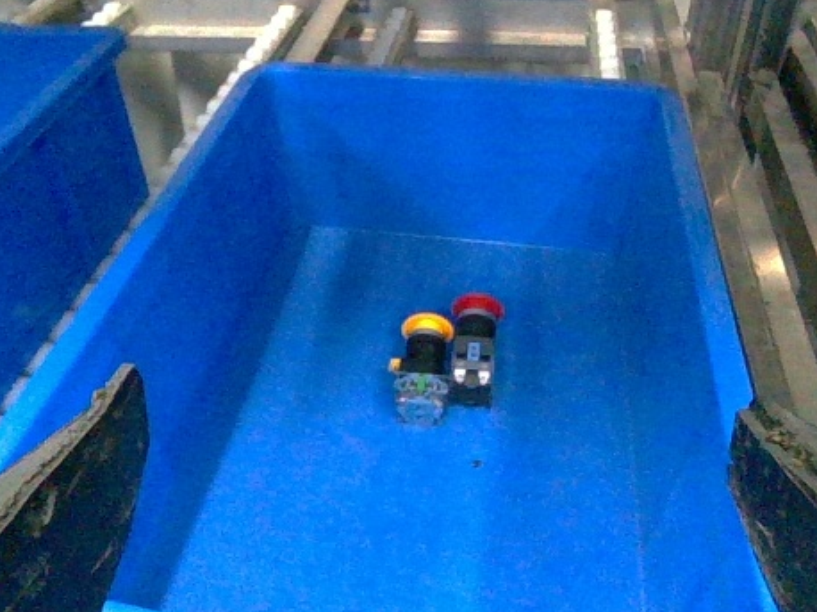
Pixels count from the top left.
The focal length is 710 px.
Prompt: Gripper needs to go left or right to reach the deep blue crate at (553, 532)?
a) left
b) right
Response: b

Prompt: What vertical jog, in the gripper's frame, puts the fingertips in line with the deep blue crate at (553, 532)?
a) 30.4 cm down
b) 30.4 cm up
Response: a

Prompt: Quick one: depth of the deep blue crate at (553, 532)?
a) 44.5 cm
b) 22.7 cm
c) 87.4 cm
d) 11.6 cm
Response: a

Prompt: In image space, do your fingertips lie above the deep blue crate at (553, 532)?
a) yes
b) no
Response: a

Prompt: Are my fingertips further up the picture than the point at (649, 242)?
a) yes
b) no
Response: b

